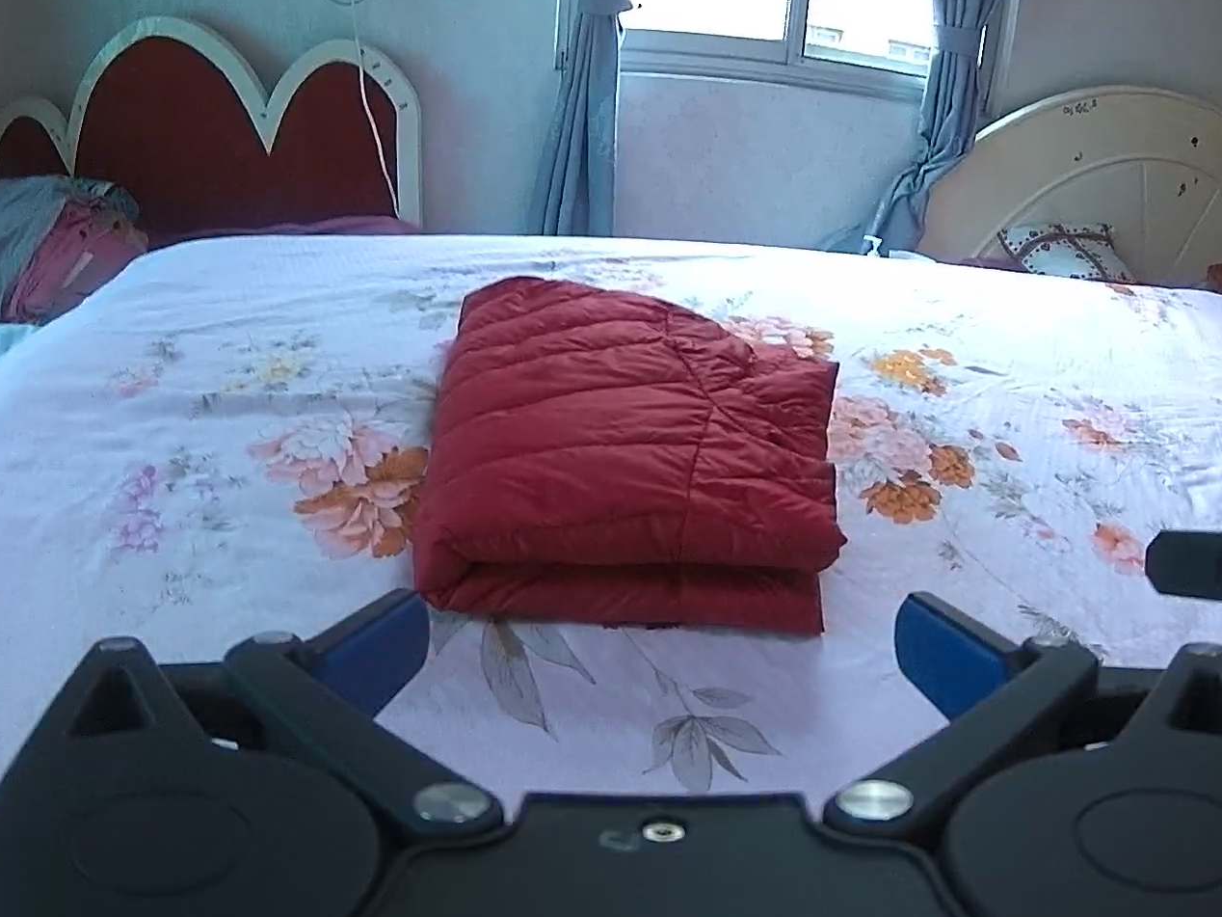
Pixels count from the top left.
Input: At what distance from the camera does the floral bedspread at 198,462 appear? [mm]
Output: Approximately 417 mm
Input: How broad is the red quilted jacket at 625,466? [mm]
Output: Approximately 227 mm
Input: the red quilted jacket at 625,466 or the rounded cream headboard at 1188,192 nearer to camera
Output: The red quilted jacket
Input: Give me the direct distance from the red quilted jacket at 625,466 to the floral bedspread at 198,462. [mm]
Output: Approximately 303 mm
